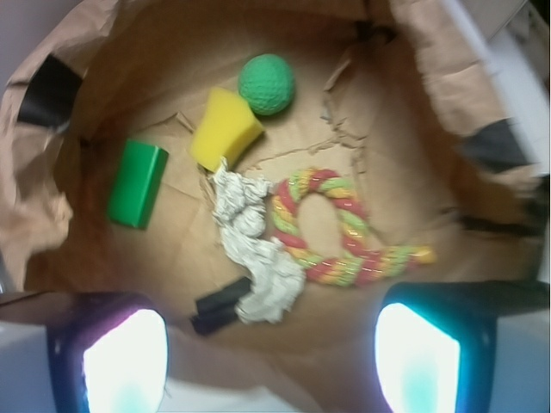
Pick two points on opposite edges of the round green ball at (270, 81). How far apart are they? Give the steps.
True size ≈ 3.8 cm
Edges: (246, 100), (290, 67)
Size in the image = √((290 − 246)² + (100 − 67)²) = 55 px
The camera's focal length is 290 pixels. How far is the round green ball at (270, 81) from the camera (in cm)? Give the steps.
Distance from the camera = focal length × true size ÷ size in the image = 290 × 3.8 ÷ 55 = 20.0 cm
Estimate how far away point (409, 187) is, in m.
0.204
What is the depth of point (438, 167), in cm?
19.7
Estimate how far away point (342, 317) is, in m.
0.185
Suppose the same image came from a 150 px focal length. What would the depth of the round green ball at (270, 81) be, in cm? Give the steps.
Distance from the camera = focal length × true size ÷ size in the image = 150 × 3.8 ÷ 55 = 10.4 cm
